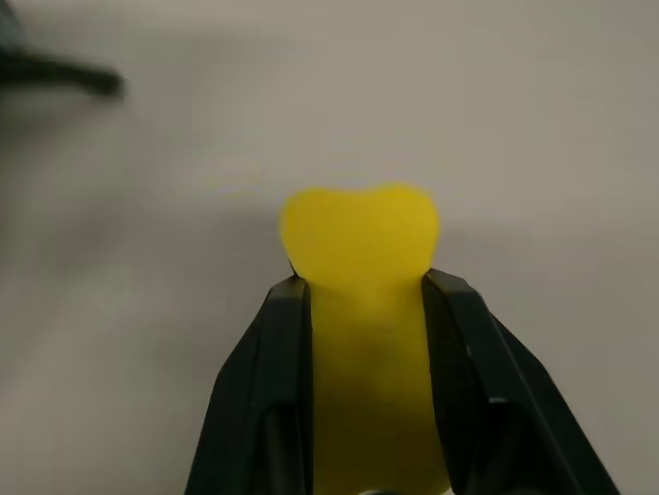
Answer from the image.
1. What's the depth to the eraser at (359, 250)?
~95 mm
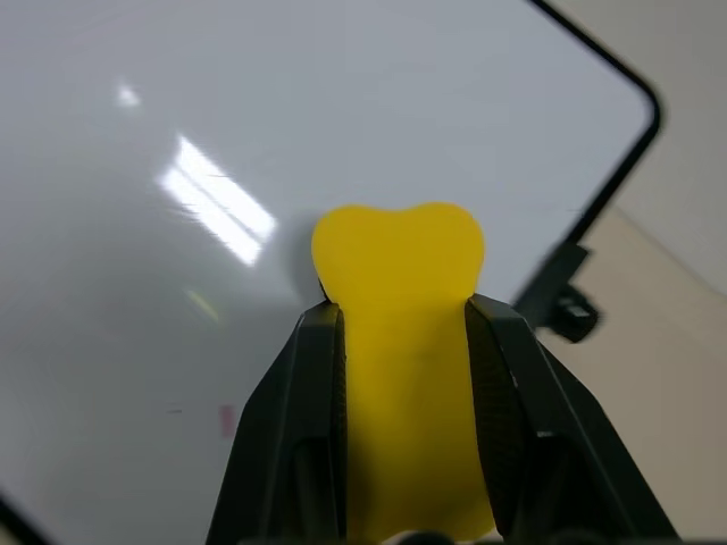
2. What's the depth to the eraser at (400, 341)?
~94 mm
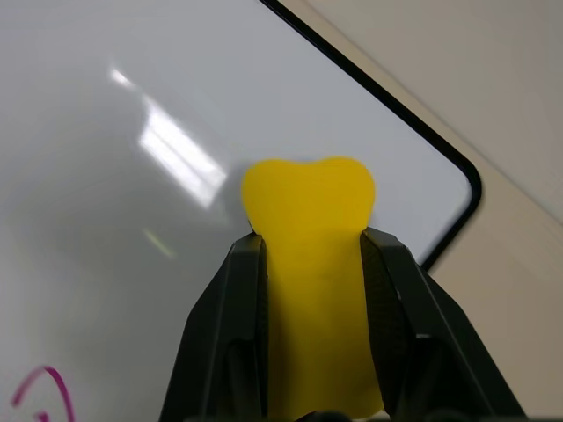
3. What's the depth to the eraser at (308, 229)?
~96 mm
